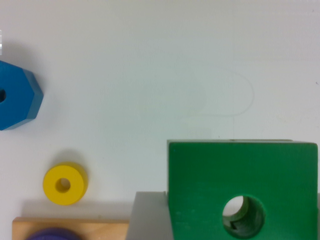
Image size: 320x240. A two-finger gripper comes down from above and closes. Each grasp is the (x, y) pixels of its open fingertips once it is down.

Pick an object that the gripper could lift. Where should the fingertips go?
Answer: [[48, 158], [86, 206]]

